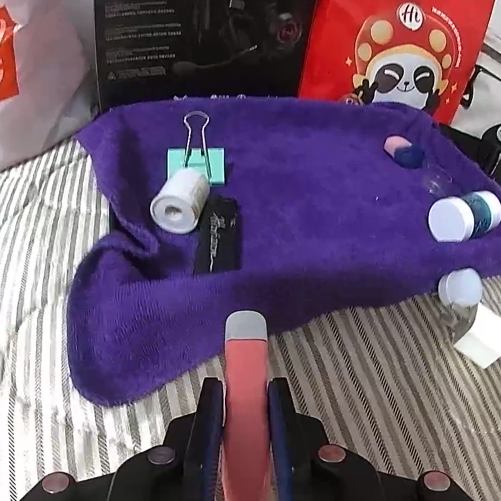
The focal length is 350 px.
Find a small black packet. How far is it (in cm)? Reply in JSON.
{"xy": [219, 239], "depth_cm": 19.0}
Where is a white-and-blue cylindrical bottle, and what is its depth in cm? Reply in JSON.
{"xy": [463, 217], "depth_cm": 20.7}
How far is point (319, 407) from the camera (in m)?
0.156
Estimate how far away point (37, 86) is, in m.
0.202
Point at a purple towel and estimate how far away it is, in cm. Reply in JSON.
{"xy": [305, 247], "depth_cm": 21.1}
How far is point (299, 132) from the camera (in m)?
0.298
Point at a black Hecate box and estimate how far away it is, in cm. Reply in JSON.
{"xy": [204, 5], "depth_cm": 22.3}
